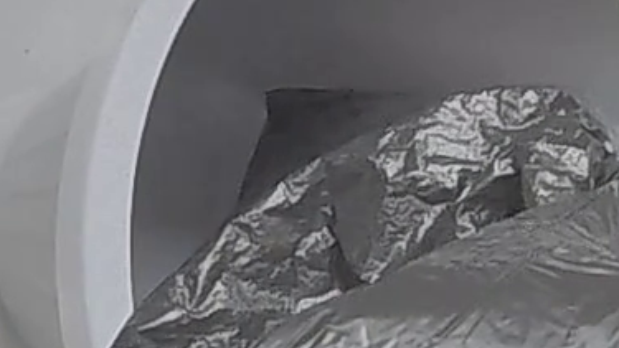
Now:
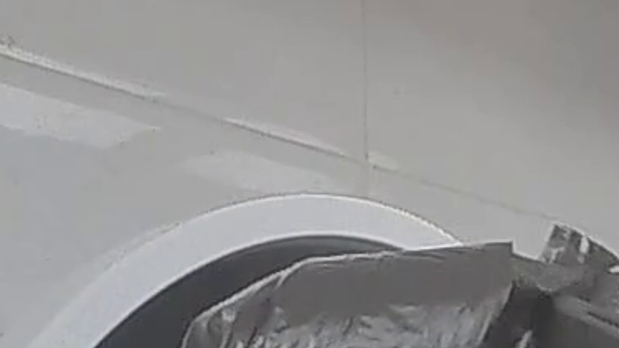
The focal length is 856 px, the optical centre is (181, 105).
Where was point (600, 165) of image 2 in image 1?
out of view
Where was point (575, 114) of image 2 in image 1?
out of view
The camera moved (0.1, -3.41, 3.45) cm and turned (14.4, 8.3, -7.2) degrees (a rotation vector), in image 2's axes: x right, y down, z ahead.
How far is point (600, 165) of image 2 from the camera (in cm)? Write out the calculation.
Same point in image 1: out of view, so can't triangulate
Depth ≈ 76.8 cm
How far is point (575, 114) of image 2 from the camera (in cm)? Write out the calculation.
Same point in image 1: out of view, so can't triangulate
Depth ≈ 76.6 cm
